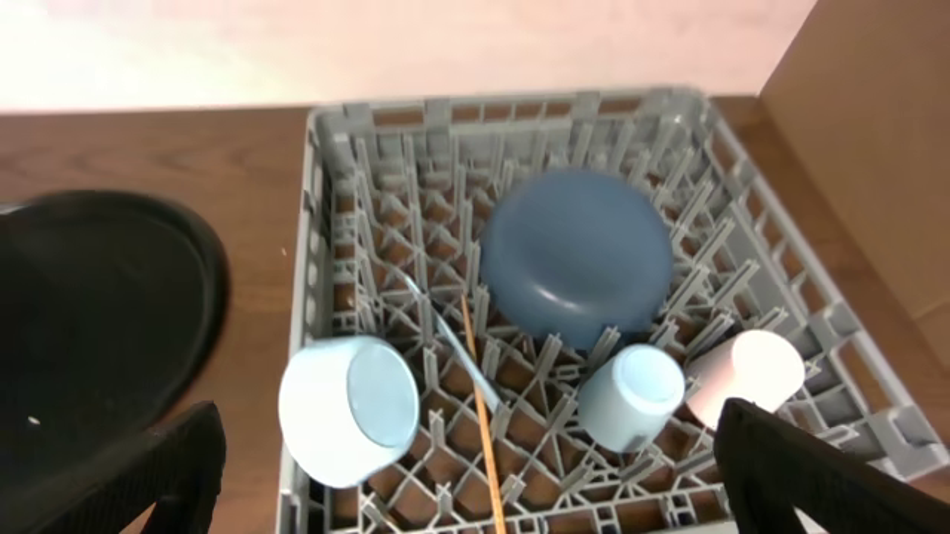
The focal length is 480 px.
### Lateral shift needed to align the end effector with the pink cup at pixel (748,376)? (in millimeters) A rough figure will do.
right: 221

### Report the depth value at the pink cup at pixel (748,376). (in millimeters) A rough figure will do. Leave out the unit.
383

